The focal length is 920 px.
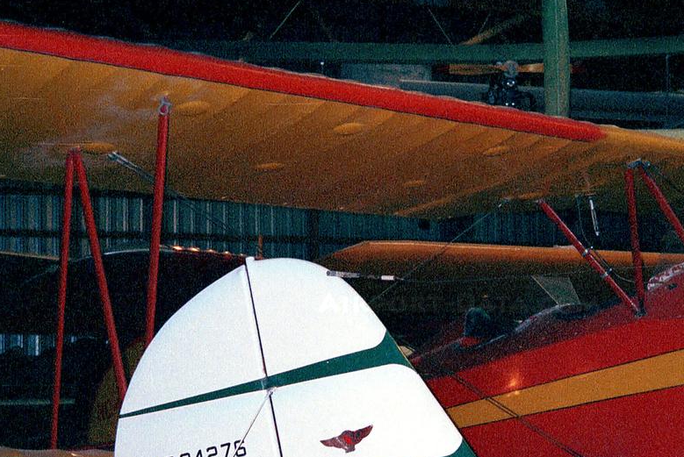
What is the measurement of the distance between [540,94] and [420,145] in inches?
140

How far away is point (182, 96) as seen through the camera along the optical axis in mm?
3599

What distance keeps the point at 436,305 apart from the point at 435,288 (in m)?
0.47

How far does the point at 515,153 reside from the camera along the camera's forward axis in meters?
4.29

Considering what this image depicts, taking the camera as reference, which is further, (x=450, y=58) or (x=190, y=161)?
(x=450, y=58)

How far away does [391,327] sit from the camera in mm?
9373

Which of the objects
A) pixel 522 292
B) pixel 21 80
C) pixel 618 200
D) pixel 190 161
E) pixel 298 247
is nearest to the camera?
pixel 21 80

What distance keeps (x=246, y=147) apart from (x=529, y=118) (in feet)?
4.10

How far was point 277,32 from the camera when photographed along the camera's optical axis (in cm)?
1248

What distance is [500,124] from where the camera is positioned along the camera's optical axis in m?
3.99

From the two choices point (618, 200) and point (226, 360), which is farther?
point (618, 200)

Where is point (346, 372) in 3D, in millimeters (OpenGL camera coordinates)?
(15, -350, -2226)

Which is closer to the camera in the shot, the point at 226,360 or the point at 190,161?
the point at 226,360

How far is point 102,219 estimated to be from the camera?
1580 centimetres

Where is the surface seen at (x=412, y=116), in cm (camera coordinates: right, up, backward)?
(30, 46, -386)

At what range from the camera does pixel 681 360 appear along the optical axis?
3808 mm

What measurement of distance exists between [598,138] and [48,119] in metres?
2.33

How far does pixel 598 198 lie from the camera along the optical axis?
5285 millimetres

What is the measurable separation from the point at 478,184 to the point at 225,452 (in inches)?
104

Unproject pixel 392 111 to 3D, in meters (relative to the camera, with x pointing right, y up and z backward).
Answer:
(0.22, 0.47, -3.81)

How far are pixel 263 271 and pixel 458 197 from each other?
106 inches

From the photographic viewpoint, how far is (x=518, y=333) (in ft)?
15.4

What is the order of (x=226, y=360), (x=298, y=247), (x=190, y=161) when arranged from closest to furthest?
(x=226, y=360) → (x=190, y=161) → (x=298, y=247)
